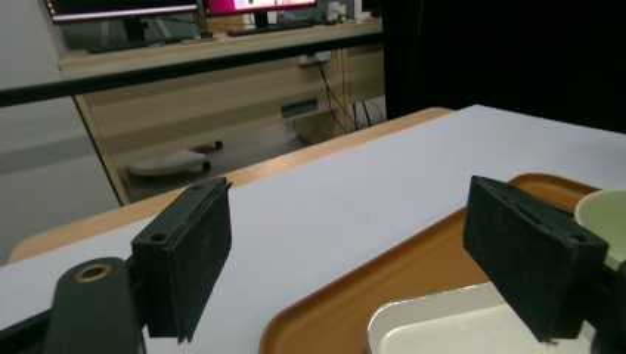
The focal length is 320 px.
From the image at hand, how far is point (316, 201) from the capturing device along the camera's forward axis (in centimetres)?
39.4

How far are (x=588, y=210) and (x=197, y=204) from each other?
0.283 metres

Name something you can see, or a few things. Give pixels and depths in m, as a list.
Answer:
- tray [347, 310]: 0.246 m

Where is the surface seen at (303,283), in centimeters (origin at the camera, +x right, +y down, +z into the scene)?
(-0.8, 9.4, 27.7)

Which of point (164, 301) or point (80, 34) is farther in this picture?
point (80, 34)

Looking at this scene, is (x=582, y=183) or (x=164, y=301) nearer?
(x=164, y=301)

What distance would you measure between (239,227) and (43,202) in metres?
1.209

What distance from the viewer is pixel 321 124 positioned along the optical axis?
6.472ft

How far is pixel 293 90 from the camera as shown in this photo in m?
1.553

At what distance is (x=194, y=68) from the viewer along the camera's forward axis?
1023 mm

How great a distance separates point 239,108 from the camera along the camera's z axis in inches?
57.34

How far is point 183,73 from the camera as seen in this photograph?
1.011 metres

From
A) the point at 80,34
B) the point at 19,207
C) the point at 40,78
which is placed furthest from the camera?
the point at 80,34

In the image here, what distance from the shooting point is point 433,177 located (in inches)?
16.51

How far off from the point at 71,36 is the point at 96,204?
99.3 centimetres

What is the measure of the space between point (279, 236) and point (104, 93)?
1163 mm

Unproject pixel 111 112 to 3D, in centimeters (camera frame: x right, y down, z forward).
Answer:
(-76.3, -24.0, 120.4)

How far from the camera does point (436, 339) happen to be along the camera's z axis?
217mm
